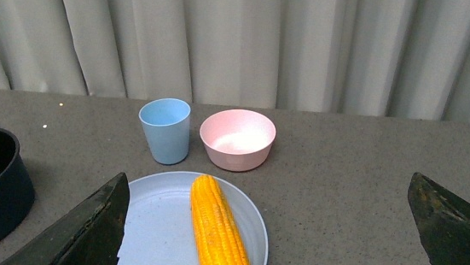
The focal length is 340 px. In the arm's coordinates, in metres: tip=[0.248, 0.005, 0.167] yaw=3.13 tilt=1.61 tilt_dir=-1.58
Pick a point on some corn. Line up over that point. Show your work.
Corn: at (219, 246)
Going straight down, the gripper lands: below the image
Offset right in the image ≈ -0.029 m
Offset up in the image ≈ 0.163 m
Image right, in the arm's axes = (cos(yaw), sin(yaw)) = (cos(3.13), sin(3.13)) = (-1.000, 0.012)
Image up, in the arm's axes = (-sin(yaw), cos(yaw)) = (-0.012, -1.000)
Move = offset right × image right + offset up × image up = -0.029 × (-1.000, 0.012) + 0.163 × (-0.012, -1.000) = (0.027, -0.163) m
New position = tip + move = (0.248, 0.005) + (0.027, -0.163) = (0.275, -0.158) m
Length of the move = √(0.027² + (-0.163)²) = 0.165 m
Already lined up (within 0.02 m)? 0.165 ≥ 0.02, so no
